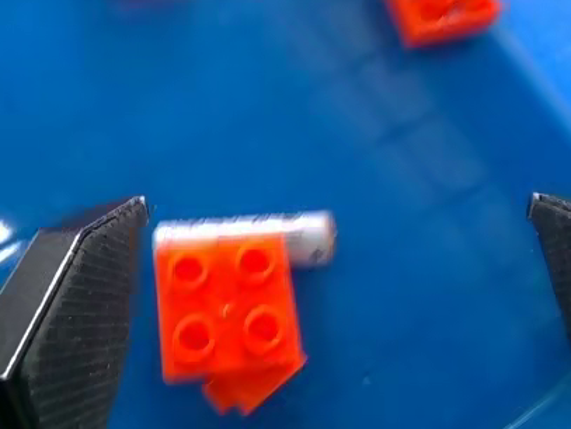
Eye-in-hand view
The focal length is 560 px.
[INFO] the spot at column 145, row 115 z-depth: 0.160 m
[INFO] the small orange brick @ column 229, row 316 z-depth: 0.128 m
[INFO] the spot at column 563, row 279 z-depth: 0.097 m
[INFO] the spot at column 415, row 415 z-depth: 0.143 m
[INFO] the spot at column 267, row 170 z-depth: 0.160 m
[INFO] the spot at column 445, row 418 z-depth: 0.144 m
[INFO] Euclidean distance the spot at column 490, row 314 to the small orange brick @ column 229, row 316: 0.074 m
